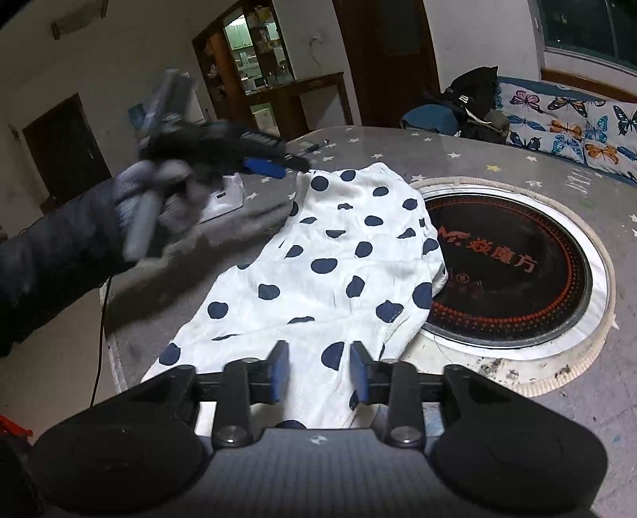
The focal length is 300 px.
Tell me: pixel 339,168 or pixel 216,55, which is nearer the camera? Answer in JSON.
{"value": "pixel 339,168"}
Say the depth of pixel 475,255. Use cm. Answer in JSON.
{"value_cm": 25.6}
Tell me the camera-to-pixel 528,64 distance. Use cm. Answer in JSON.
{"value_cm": 116.3}
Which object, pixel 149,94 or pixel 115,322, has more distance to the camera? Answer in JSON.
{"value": "pixel 149,94"}
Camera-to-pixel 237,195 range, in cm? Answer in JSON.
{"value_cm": 44.6}
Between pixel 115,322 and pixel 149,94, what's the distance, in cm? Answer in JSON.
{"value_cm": 473.5}
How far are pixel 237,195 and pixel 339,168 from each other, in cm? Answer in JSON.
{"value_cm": 18.0}
